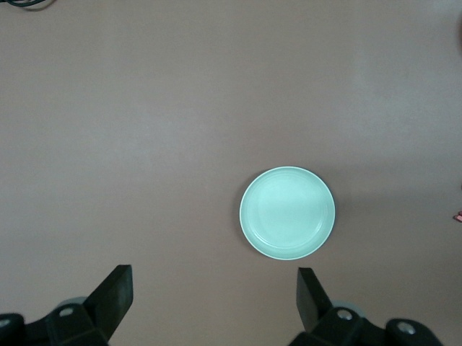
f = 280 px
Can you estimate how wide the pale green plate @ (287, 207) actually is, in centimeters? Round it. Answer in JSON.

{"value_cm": 20}

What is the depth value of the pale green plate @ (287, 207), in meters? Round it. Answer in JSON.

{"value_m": 0.60}

